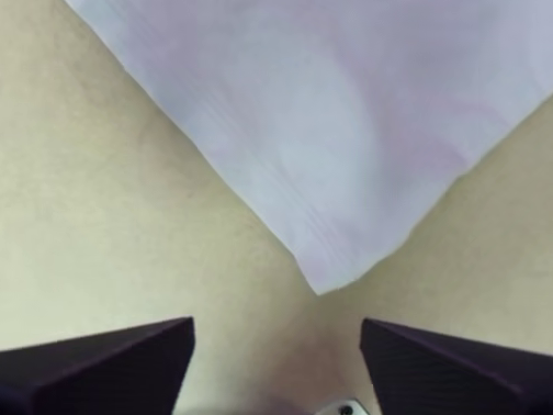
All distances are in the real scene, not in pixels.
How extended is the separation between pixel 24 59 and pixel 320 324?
7.13 inches

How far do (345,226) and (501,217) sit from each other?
0.089 metres

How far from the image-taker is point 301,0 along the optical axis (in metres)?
0.136

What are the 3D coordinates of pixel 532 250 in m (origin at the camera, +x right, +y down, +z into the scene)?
(0.148, 0.023, 0.182)

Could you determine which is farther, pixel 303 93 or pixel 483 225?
pixel 483 225

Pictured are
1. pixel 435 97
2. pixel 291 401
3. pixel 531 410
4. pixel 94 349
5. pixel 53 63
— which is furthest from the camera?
pixel 291 401

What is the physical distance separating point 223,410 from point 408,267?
0.122 meters

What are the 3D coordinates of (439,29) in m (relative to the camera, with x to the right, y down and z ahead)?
(0.072, -0.081, 0.145)

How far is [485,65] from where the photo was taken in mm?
152

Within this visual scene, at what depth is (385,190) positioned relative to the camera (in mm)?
161

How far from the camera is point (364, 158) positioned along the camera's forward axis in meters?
0.156

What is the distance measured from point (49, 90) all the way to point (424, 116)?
0.523 ft

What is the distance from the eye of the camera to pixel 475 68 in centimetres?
15.2

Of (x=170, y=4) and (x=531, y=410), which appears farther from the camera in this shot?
(x=170, y=4)

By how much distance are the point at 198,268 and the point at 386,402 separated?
99 mm

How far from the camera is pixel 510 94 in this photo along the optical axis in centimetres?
15.7

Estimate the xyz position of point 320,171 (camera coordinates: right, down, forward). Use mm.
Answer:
(18, -15, 155)

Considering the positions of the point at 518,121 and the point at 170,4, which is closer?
the point at 170,4

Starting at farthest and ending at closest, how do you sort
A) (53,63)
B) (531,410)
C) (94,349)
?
(53,63) > (94,349) > (531,410)

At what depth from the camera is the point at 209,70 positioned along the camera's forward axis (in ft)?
0.456

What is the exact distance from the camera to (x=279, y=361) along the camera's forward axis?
17.6cm

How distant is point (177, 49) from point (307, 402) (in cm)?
18.3

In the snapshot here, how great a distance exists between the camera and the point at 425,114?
155 millimetres
